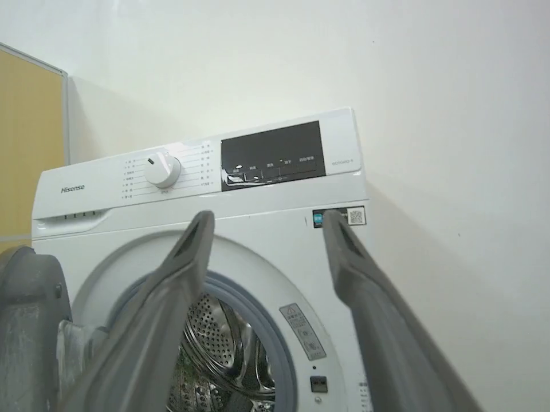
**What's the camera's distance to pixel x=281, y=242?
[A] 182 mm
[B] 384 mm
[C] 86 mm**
[B]

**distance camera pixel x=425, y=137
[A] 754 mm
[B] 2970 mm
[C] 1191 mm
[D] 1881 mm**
[A]

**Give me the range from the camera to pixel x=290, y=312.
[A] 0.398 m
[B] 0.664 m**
[A]

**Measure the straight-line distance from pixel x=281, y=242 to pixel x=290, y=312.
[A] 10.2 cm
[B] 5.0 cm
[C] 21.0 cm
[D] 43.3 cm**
[A]

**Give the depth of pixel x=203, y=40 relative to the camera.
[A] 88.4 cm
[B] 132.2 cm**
[A]

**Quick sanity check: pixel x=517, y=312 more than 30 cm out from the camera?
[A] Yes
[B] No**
[A]

